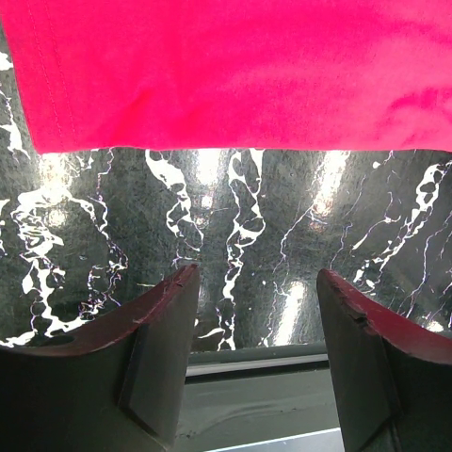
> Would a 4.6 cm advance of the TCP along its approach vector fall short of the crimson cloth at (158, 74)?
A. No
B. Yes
B. Yes
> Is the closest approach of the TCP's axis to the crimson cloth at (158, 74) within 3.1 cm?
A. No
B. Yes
A. No
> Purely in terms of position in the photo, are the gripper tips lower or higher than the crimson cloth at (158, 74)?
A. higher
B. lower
B. lower
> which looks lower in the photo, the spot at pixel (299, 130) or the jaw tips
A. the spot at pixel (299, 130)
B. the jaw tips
B. the jaw tips
